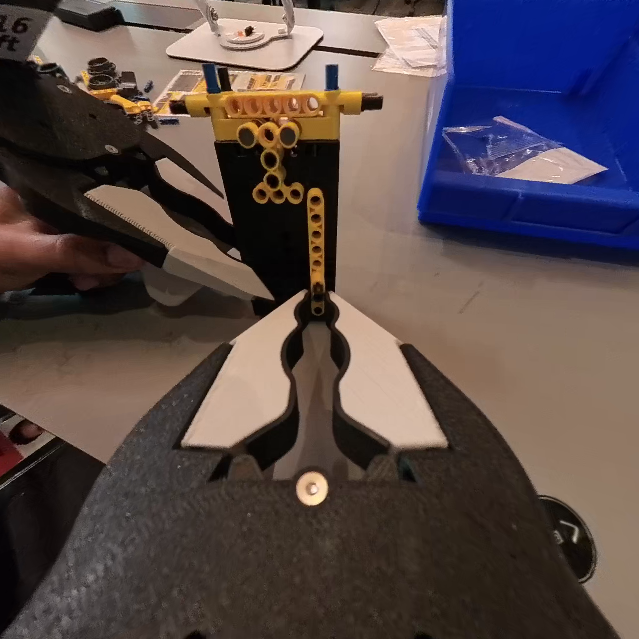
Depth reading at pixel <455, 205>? That's 0.199m.
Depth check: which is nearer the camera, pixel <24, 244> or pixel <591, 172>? It's pixel <24, 244>.
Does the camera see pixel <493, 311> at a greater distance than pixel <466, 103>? no
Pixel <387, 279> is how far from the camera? It's roughly 0.211m from the lens.
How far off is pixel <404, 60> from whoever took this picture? The camera is 0.396m from pixel <404, 60>.
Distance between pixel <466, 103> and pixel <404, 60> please ~0.144m
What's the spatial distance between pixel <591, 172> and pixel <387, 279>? Roughly 0.227m in a straight line.
